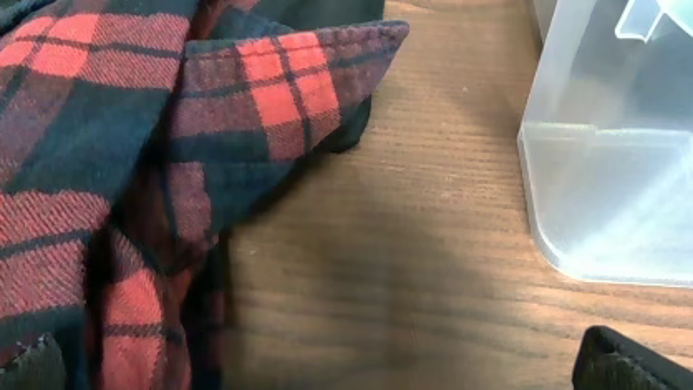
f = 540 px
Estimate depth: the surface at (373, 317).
20.4 centimeters.
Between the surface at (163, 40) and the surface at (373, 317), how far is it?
~12.2 centimeters
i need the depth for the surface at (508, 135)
The camera is 24.9 centimeters from the surface at (508, 135).
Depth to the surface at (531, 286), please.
21.3 centimeters or so.
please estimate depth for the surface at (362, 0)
The depth is 23.9 centimeters.
